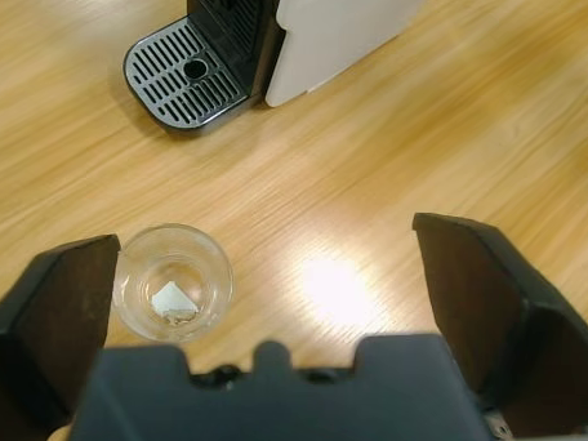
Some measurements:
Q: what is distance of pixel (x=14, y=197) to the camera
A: 27.6cm.
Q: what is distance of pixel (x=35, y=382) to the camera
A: 7.5cm.
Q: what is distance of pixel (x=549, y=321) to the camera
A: 7.9cm.
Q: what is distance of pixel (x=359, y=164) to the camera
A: 36.6cm.
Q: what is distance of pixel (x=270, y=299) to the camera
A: 31.0cm.
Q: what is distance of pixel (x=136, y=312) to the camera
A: 27.6cm.
